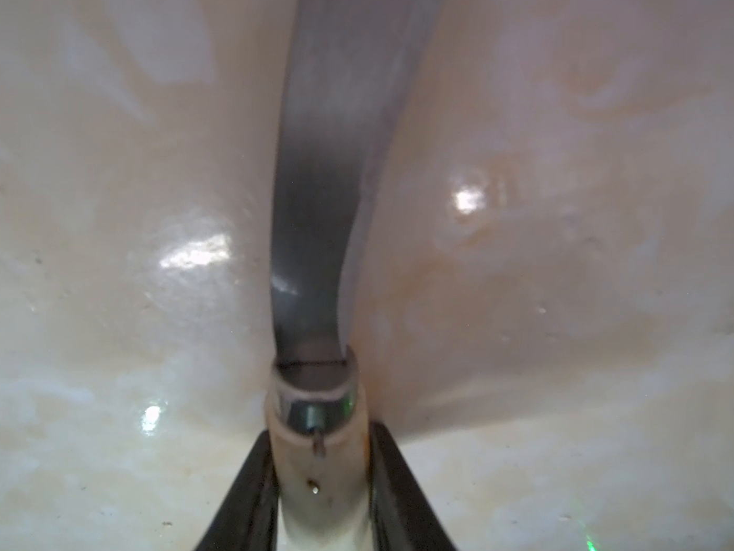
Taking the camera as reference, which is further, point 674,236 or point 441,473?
point 441,473

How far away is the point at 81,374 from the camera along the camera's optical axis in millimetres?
83

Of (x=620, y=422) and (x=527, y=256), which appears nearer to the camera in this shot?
(x=527, y=256)

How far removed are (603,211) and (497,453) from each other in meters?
0.069

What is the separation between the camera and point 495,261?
0.072 meters

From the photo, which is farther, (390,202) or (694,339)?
(694,339)

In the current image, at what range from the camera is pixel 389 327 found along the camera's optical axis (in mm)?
80

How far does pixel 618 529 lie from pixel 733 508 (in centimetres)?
3.1

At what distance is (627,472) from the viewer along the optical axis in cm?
11.3

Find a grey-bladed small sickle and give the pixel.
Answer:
(323, 163)

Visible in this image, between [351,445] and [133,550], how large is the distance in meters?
0.126

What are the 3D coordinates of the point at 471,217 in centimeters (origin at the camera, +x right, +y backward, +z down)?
(1.8, -6.6, -1.0)

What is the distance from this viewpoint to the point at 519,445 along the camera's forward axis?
105 millimetres

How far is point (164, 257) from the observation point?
0.217 feet

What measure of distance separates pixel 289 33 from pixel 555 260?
6.1 centimetres

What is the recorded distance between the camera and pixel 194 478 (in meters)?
0.110

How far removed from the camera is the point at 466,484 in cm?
11.5

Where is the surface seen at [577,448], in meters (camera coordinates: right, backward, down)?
(0.055, -0.106, 0.043)
